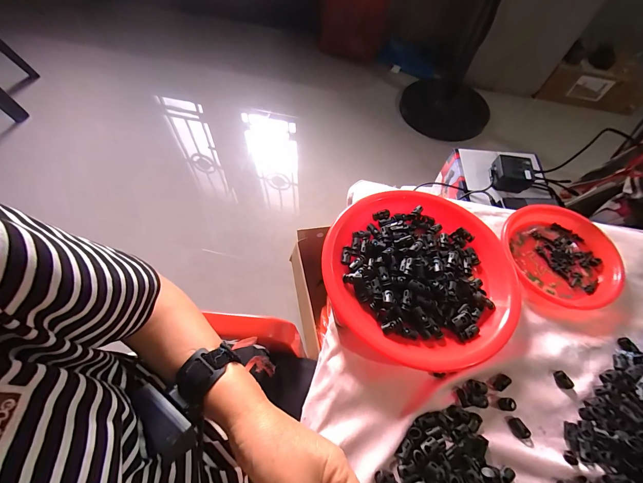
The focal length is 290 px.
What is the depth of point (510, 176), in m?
0.67
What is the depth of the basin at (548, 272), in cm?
44.0
